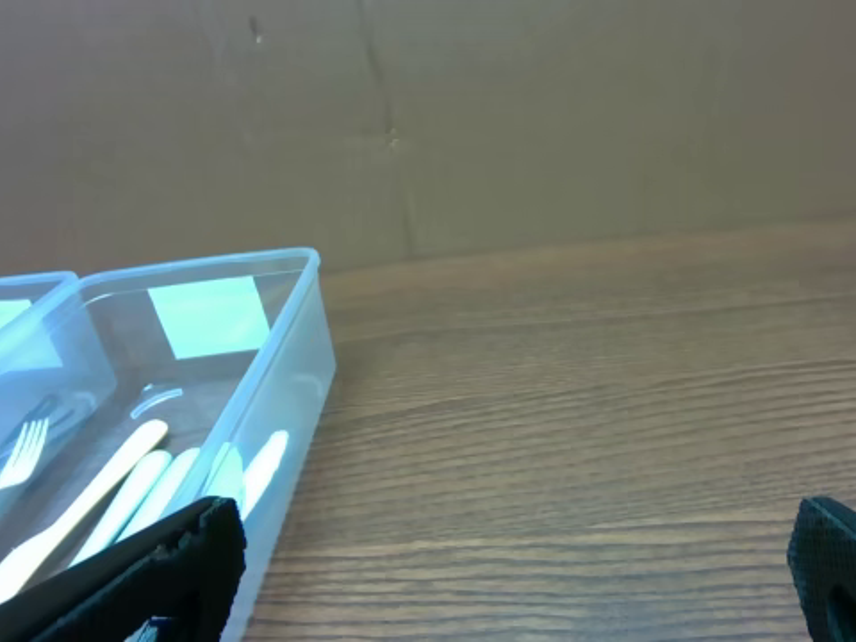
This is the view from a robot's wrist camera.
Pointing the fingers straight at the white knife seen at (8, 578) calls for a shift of 10.6 in left and 7.2 in down.
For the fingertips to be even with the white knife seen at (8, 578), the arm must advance 5.8 in.
